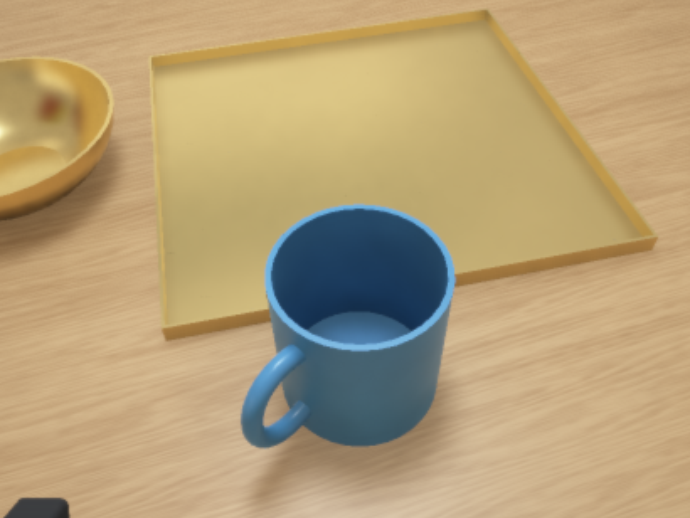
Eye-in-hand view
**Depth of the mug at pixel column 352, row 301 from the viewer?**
That's 15.1 inches.

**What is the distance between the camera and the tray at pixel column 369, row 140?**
Estimated at 19.6 inches.

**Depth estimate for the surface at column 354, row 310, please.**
It's 15.3 inches away.

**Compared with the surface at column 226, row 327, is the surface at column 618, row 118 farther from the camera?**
yep

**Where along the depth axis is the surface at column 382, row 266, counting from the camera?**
The camera is 14.0 inches from the surface at column 382, row 266.

